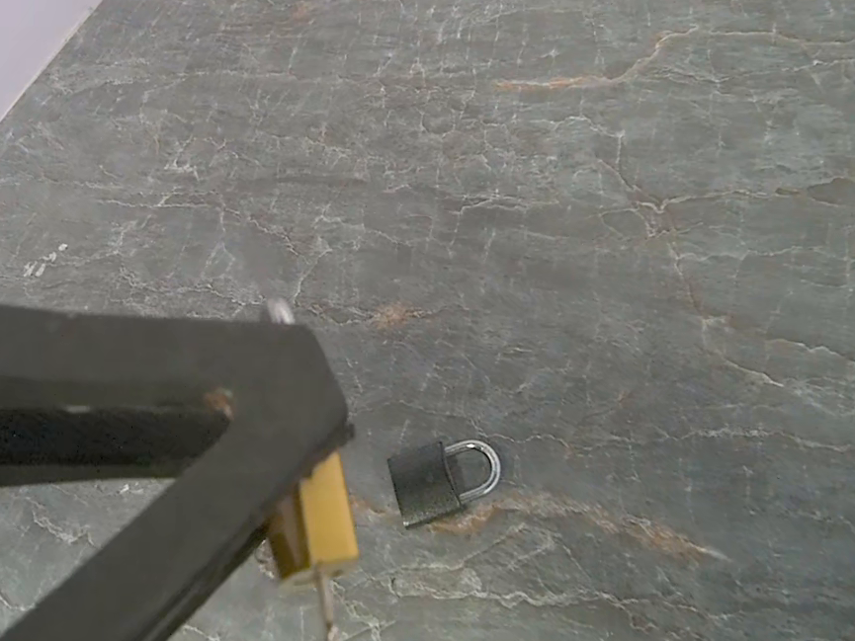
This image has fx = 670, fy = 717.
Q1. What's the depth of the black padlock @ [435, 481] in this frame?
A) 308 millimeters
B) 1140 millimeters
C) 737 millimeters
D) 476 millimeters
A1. A

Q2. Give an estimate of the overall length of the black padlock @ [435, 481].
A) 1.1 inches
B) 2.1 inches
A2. B

